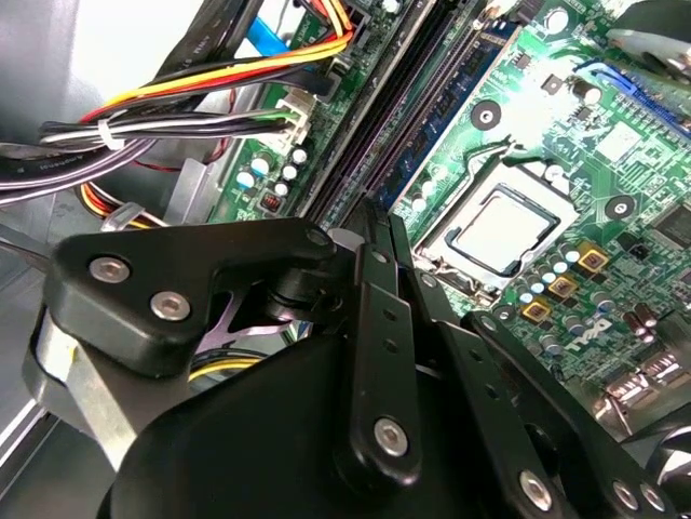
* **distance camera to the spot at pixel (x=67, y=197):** 0.170 m
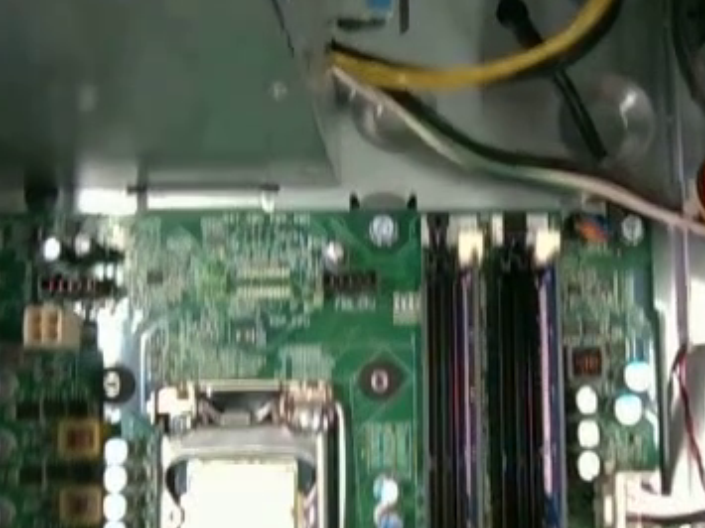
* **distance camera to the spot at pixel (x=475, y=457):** 0.214 m
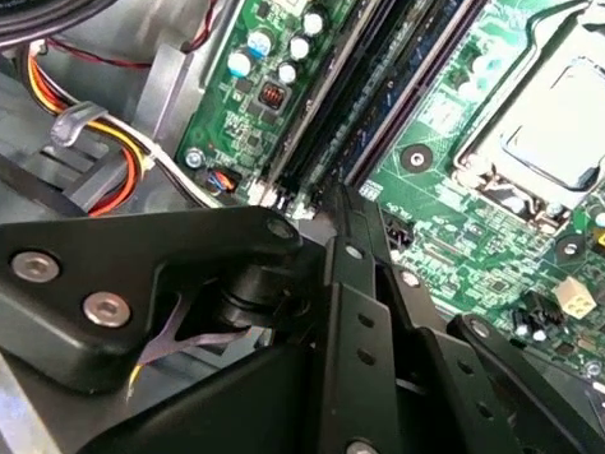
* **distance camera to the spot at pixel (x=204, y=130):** 0.194 m
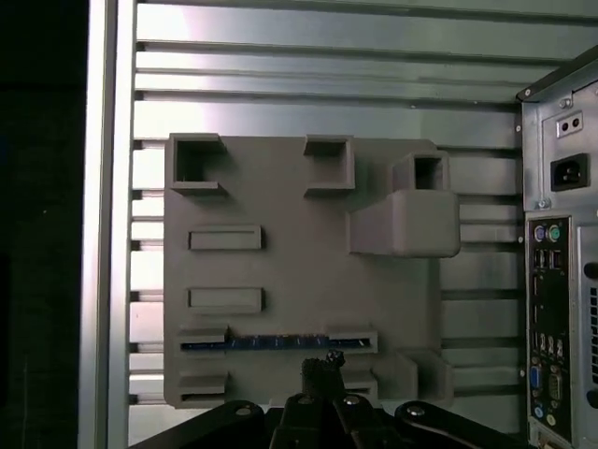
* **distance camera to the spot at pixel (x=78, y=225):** 1.034 m
